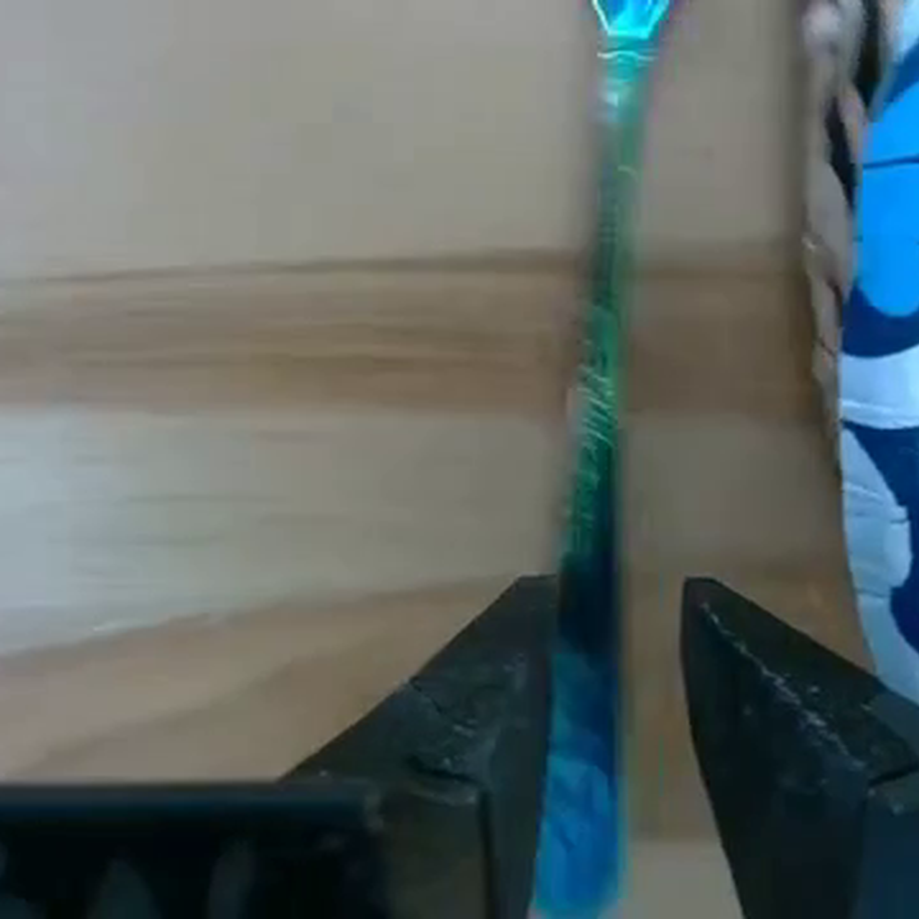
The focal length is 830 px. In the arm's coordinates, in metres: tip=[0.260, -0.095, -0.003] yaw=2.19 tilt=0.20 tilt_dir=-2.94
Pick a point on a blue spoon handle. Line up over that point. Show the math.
Blue spoon handle: at (590, 486)
Going straight down, the gripper lands at: (610, 593)
Gap right in the picture ~ -0.003 m
Gap up in the picture ~ 0.016 m
Picture right, in the arm's axes = (cos(yaw), sin(yaw)) = (cos(2.19), sin(2.19)) = (-0.580, 0.814)
Picture up, in the arm's axes = (-sin(yaw), cos(yaw)) = (-0.814, -0.580)
Move = gap right * picture right + gap up * picture up = -0.003 * (-0.580, 0.814) + 0.016 * (-0.814, -0.580) = (-0.011, -0.012) m
New position = tip + move = (0.260, -0.095) + (-0.011, -0.012) = (0.249, -0.107) m
Length of the move = sqrt((-0.011)**2 + (-0.012)**2) = 0.016 m
Lined up before the move (within 0.02 m)? 0.016 < 0.02, so yes
